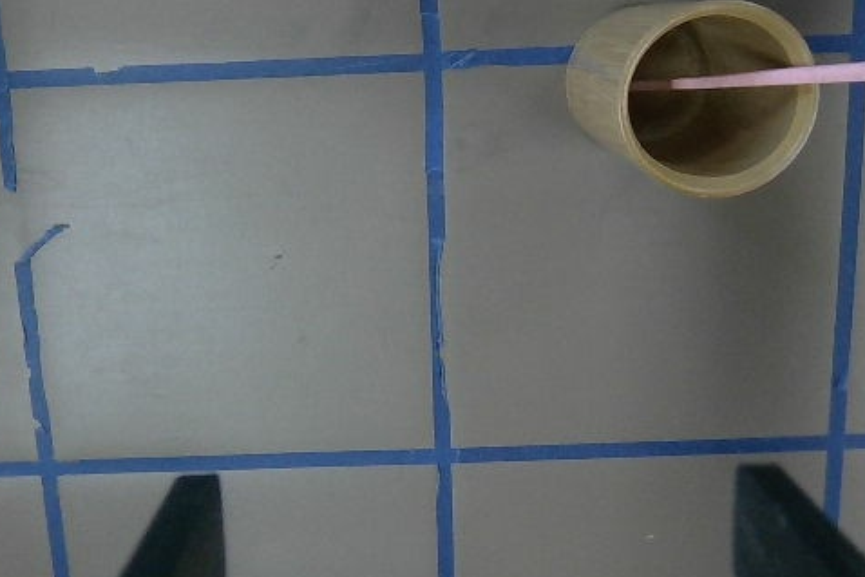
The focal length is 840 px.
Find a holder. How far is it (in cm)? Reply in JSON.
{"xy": [603, 91], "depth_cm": 37.6}
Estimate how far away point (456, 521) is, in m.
0.524
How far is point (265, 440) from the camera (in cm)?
51.5
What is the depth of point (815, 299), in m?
0.495
